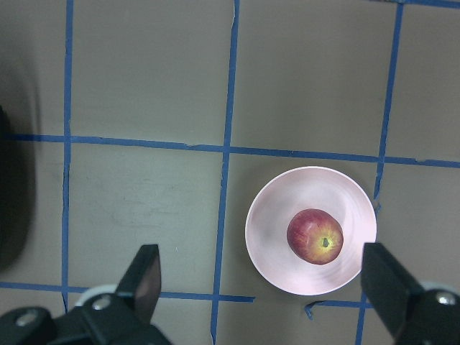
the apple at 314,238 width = 3in
